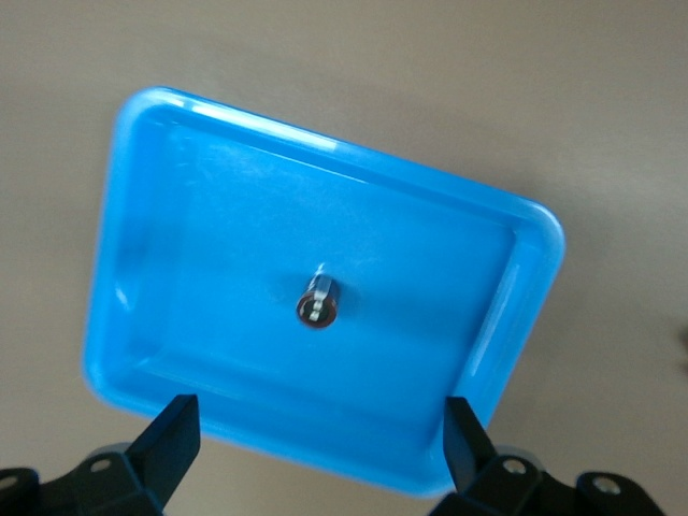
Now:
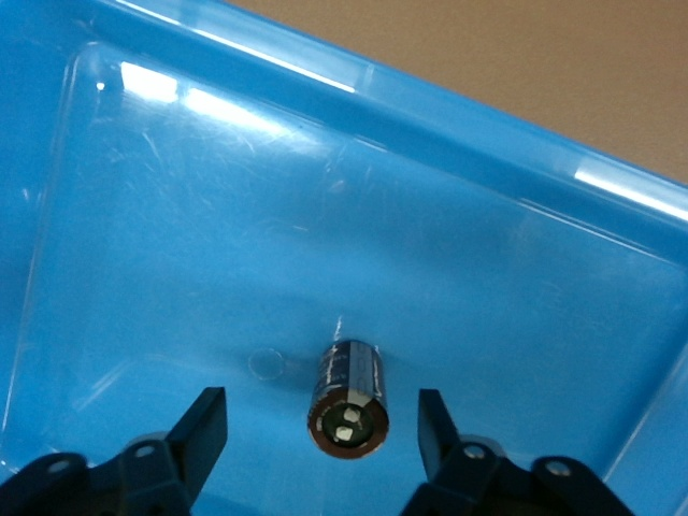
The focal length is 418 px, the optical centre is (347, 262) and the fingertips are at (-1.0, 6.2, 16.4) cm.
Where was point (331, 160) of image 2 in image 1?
[304, 178]
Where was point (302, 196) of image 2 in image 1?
[289, 198]
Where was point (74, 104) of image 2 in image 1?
[167, 157]
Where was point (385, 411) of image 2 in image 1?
[333, 302]
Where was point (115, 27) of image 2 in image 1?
[187, 120]
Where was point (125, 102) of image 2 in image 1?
[193, 154]
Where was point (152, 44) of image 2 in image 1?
[207, 127]
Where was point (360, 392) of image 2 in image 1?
[320, 294]
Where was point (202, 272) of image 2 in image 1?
[238, 242]
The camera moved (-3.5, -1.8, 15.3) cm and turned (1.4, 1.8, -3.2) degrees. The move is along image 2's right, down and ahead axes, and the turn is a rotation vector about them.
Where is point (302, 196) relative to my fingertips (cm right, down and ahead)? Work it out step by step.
Same point in image 1: (289, 198)
Lens distortion: small
Without the rotation = (289, 198) rotated by (-1.4, -1.8, 3.2) degrees = (279, 205)
Parallax in x = 279 − 302 = -23 px
Pixels from centre = 279 − 347 = -68 px
Depth = (focal length × move right − pixels from centre × move ahead) / parallax = (418 × (-3.5) − (-68) × 15.3) / (-23) = (-1463 − (-1040.4)) / (-23) = -422.6 / (-23) = 18.4 cm
Right of the camera = (x − centre x) × depth / focal length = (302 − 347) × 18.4 / 418 = -2.0 cm
Down from the camera = (y − centre y) × depth / focal length = (196 − 262) × 18.4 / 418 = -2.9 cm
Offset = (right, down, depth) − fingertips = (-2.0, -2.9, 18.4) − (-1.0, 6.2, 16.4) = (-1.0, -9.1, 2.0) cm
Would the fingertips close on that exact spot? no
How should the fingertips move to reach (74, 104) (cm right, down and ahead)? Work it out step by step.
Same point in image 1: (167, 157)
Lens distortion: small
Without the rotation = (167, 157) rotated by (-1.4, -1.8, 3.2) degrees = (158, 156)
Parallax in x = 158 − 74 = 84 px
Pixels from centre = 158 − 347 = -189 px
Depth = (focal length × move right − pixels from centre × move ahead) / parallax = (418 × (-3.5) − (-189) × 15.3) / 84 = (-1463 − (-2891.7)) / 84 = 1428.7 / 84 = 17.0 cm
Right of the camera = (x − centre x) × depth / focal length = (74 − 347) × 17.0 / 418 = -11.1 cm
Down from the camera = (y − centre y) × depth / focal length = (104 − 262) × 17.0 / 418 = -6.4 cm
Offset = (right, down, depth) − fingertips = (-11.1, -6.4, 17.0) − (-1.0, 6.2, 16.4) = (-10.1, -12.6, 0.6) cm
Would the fingertips close on that exact spot? no
